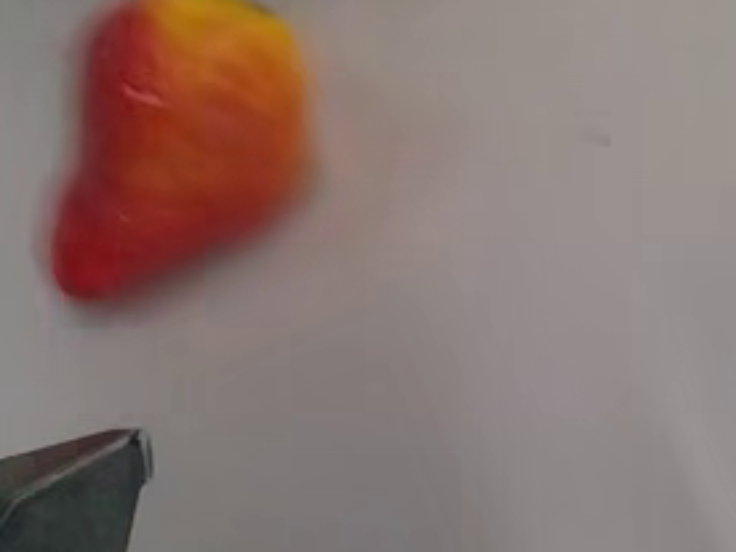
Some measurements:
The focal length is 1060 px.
(1) Depth to the red-and-yellow fruit at (177, 132), please.
Solution: 0.202 meters.
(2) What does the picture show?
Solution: A blurry, shiny red, orange and yellow object that looks like a fruit or pepper is against a plain grayish-white surface, with part of a dark gripper at the lower left.
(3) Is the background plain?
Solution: Yes, it is a mostly plain, pale gray surface.
